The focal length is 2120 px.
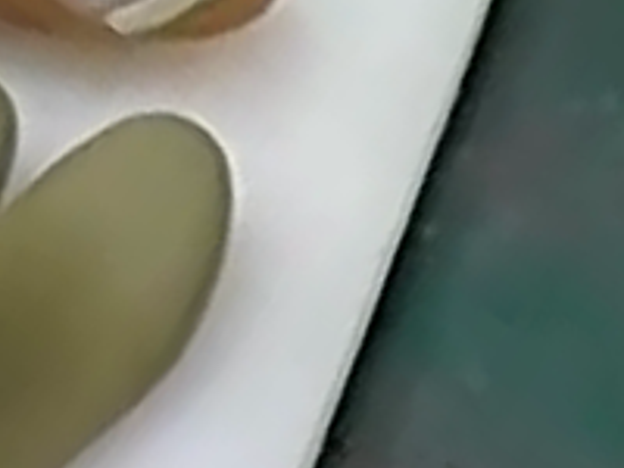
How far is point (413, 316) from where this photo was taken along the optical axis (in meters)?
0.909

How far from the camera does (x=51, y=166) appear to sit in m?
0.863

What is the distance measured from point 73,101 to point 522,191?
0.698 ft

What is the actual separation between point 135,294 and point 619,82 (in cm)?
32.6

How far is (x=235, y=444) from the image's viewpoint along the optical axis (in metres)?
0.792

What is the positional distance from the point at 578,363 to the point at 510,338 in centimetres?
3.0

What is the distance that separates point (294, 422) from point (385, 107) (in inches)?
7.41

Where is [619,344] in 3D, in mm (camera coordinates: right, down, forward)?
(129, 47, 908)

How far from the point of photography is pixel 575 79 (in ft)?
3.399

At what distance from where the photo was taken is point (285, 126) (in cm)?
91.1

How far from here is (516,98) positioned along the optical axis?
102.4 centimetres

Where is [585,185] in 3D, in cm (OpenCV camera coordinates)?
(12.4, -2.2, 97.9)

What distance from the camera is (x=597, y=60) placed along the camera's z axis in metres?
1.050

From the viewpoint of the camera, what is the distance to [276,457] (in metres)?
0.799

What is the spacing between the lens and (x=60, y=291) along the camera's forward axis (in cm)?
77.8

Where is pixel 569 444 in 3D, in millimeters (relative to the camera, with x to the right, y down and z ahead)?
(103, 85, 863)
